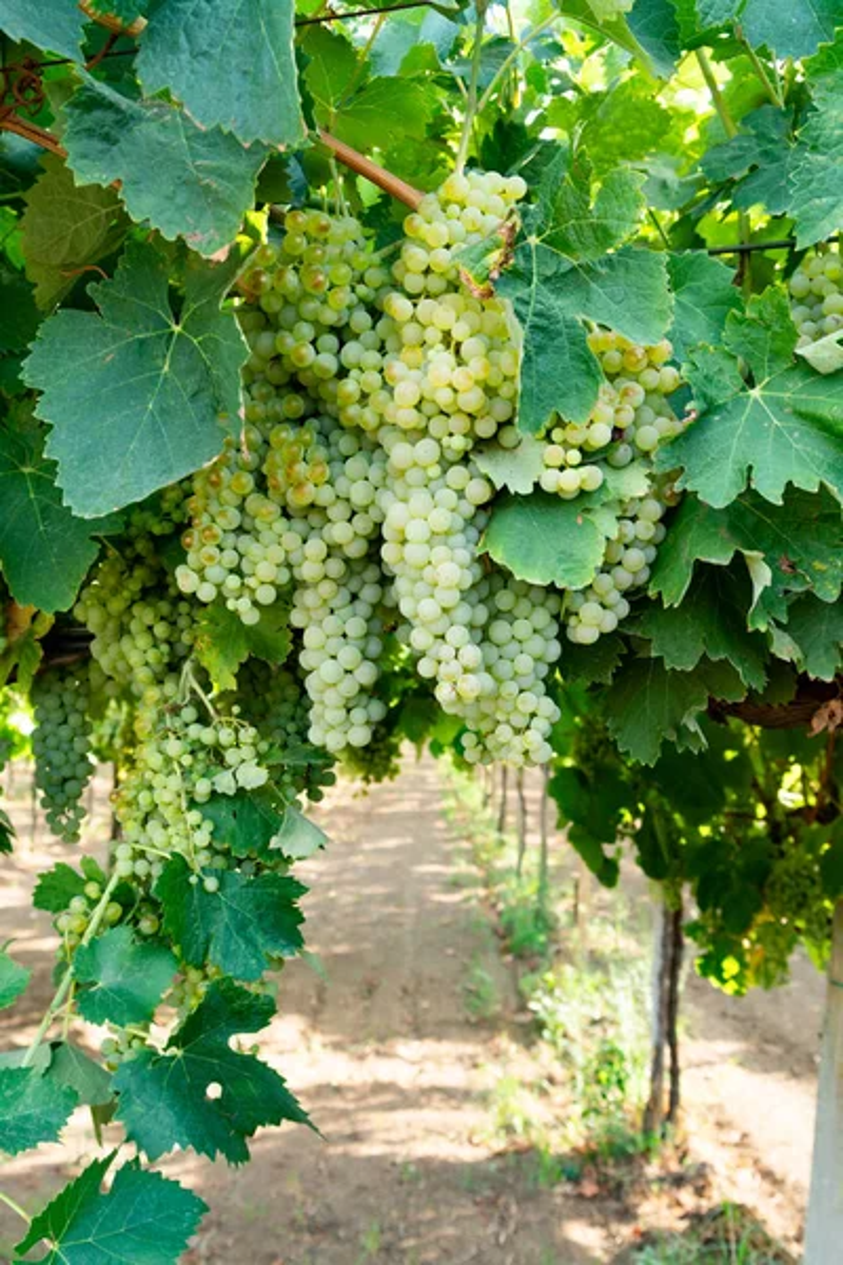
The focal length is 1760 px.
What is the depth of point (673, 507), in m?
0.975
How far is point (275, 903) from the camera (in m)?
1.021
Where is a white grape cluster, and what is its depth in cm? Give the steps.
Position in the image: (342, 652)
Edge pixels: (338, 751), (340, 559)
Size in the image = √((340 - 338)² + (751 - 559)²) = 192 px
Real size ≈ 11.0 cm
Distance from the camera = focal length · real size / size in the image = 1760 · 11.0 / 192 = 100.8 cm
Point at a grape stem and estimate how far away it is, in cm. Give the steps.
Position in the image: (70, 972)
Edge pixels: (24, 1065), (116, 876)
Size in the image = √((116 - 24)² + (1065 - 876)²) = 210 px
Real size ≈ 12.1 cm
Distance from the camera = focal length · real size / size in the image = 1760 · 12.1 / 210 = 101.4 cm
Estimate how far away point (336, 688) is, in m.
1.002
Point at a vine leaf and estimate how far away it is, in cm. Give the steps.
Position in the image: (580, 285)
Edge pixels: (536, 433), (586, 165)
Size in the image = √((586 - 536)² + (433 - 165)²) = 273 px
Real size ≈ 13.7 cm
Distance from the camera = focal length · real size / size in the image = 1760 · 13.7 / 273 = 88.3 cm
